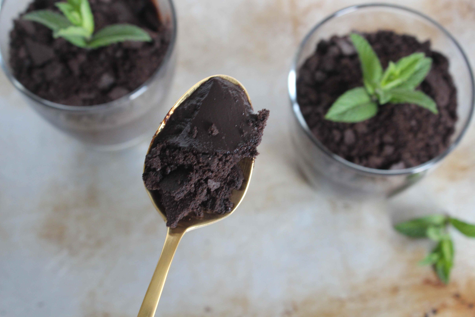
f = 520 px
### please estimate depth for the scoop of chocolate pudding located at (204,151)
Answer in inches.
6.6 inches

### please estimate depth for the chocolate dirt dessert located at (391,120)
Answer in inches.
8.9 inches

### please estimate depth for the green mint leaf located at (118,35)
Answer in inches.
8.8 inches

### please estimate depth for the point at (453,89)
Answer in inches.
9.4 inches

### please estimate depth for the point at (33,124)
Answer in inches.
11.0 inches

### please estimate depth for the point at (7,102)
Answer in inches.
11.0 inches

